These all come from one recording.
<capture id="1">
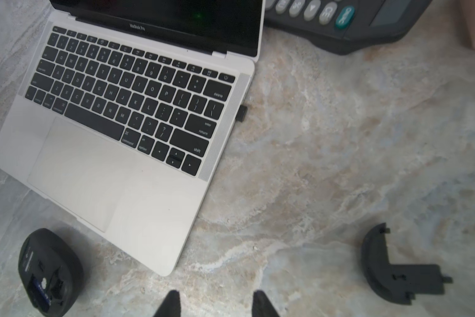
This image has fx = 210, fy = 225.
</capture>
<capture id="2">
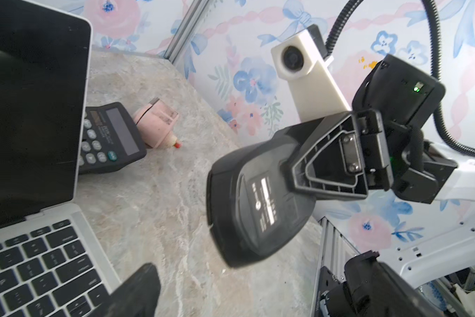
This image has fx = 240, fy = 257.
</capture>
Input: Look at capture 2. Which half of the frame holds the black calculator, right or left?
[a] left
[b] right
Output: [a]
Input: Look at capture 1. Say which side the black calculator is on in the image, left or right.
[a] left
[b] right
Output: [b]
